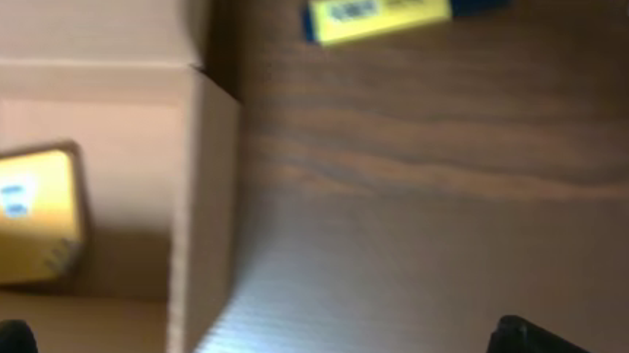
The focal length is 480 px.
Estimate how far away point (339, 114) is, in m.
0.290
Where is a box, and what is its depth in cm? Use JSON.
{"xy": [5, 34], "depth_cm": 21.5}
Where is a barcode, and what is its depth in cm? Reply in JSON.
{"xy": [358, 9], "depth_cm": 27.3}
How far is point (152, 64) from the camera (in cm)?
20.5
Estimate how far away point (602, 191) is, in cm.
26.8
